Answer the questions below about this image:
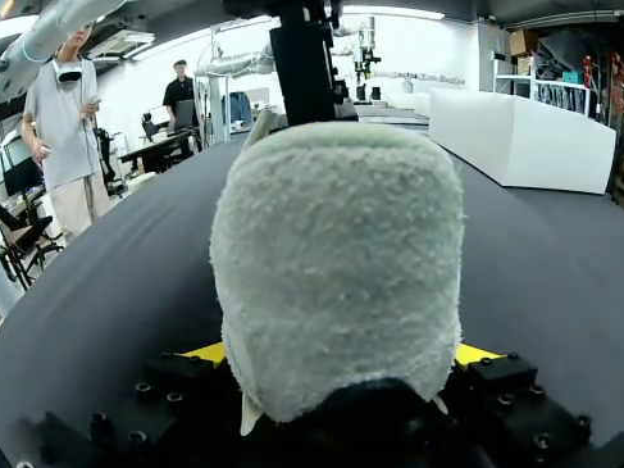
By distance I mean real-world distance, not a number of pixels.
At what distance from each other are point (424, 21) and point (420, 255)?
5253mm

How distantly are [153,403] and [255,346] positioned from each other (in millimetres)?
38

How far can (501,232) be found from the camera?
0.715 ft

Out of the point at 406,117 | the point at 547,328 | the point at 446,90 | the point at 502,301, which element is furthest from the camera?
the point at 406,117

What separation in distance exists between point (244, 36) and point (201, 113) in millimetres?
3246

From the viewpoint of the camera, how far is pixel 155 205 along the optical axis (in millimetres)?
374

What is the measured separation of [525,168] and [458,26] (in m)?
5.149

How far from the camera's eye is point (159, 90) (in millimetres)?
4121

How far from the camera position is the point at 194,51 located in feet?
12.743

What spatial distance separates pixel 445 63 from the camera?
139.78 inches

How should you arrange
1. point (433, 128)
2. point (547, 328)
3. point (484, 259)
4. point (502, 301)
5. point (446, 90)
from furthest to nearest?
1. point (433, 128)
2. point (446, 90)
3. point (484, 259)
4. point (502, 301)
5. point (547, 328)

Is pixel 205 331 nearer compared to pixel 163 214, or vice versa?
pixel 205 331

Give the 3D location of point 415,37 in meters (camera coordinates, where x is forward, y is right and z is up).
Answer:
(3.441, 1.643, 3.388)

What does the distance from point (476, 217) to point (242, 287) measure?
0.886 ft

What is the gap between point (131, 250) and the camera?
0.838ft

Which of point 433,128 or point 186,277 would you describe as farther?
point 433,128

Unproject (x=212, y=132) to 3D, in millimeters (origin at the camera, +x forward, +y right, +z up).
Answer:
(1919, -802, 794)

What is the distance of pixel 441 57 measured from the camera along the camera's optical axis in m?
3.513

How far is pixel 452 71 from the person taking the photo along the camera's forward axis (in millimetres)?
3582

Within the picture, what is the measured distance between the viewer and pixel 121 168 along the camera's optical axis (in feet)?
12.323

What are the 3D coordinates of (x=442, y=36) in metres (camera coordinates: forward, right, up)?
(3.342, 2.138, 3.502)

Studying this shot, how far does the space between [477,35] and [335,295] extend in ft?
18.006

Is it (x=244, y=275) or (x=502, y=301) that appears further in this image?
(x=502, y=301)
